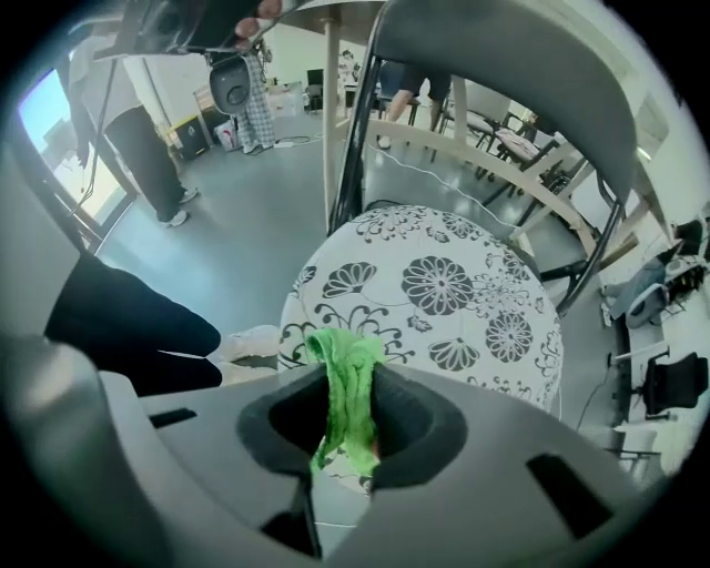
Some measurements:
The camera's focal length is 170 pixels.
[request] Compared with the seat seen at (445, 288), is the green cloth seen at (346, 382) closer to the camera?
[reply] yes
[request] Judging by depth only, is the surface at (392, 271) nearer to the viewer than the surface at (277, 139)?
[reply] yes
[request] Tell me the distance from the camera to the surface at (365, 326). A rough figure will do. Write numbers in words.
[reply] one hundred seventy-five millimetres
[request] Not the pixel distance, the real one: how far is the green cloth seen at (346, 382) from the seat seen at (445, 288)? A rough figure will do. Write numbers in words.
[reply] one hundred seventy-eight millimetres
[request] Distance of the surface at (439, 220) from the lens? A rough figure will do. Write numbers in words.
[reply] two hundred forty millimetres
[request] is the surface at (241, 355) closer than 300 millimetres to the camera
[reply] no
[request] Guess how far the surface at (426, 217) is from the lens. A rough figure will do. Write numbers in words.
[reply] two hundred thirty-seven millimetres
